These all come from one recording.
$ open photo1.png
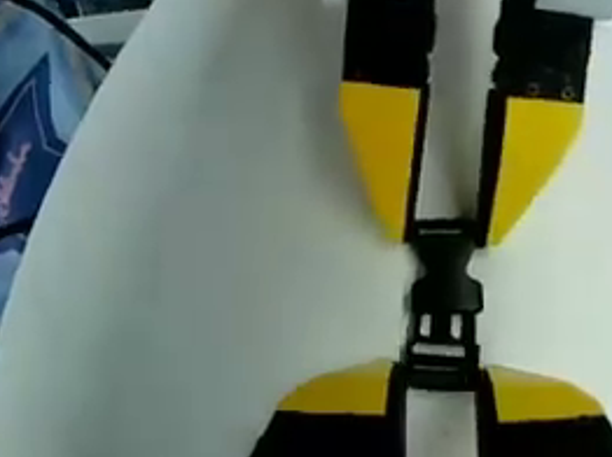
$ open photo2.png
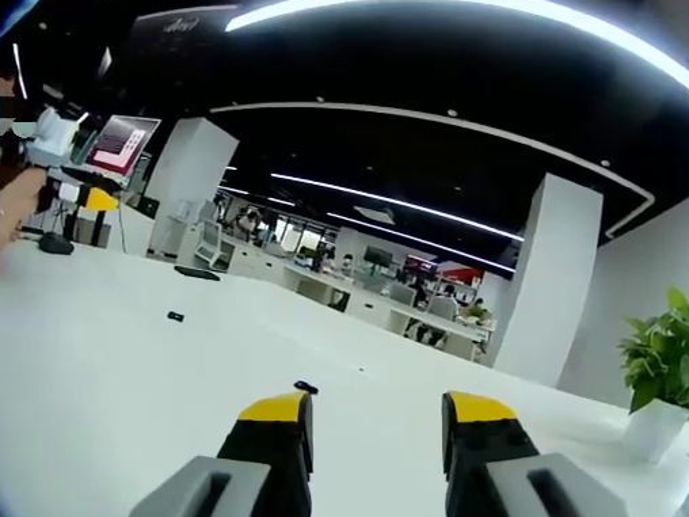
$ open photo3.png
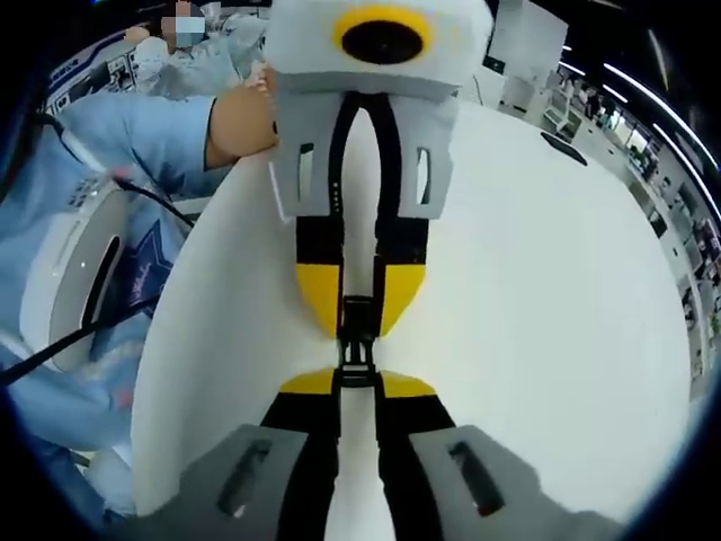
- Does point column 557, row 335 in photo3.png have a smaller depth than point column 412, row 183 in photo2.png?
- yep
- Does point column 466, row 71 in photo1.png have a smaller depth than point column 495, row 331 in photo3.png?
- nope
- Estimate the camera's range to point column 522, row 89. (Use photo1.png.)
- 0.106 m
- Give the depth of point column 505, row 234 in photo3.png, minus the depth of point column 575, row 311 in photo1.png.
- 0.059 m
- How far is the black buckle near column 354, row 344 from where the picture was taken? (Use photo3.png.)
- 0.125 m
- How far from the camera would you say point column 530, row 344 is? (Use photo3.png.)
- 0.133 m
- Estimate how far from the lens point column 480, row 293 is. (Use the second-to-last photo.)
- 3.908 m
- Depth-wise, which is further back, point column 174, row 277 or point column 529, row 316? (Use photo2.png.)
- point column 529, row 316
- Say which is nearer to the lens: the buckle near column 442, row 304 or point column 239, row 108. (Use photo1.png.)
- the buckle near column 442, row 304
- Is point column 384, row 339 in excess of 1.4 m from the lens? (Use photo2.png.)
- nope
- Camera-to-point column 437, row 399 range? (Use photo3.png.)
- 0.069 m
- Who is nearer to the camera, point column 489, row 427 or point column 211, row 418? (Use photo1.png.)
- point column 489, row 427
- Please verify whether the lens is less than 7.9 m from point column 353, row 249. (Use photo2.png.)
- yep
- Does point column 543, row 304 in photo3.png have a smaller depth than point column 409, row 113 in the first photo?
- nope
